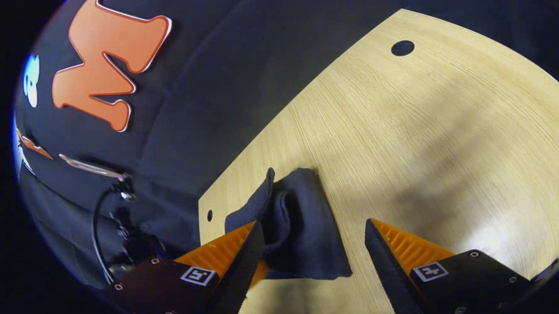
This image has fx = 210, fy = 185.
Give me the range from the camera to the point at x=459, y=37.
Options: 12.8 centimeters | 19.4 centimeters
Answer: 19.4 centimeters
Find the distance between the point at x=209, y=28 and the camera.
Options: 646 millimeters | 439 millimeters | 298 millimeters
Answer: 298 millimeters
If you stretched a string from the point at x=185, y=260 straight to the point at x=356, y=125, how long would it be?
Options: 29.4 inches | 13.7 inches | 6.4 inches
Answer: 13.7 inches
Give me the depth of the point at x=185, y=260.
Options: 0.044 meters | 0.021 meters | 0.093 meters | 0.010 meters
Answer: 0.093 meters
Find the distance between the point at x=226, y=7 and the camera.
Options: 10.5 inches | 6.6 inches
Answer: 10.5 inches
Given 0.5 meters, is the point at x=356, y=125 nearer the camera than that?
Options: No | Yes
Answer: Yes
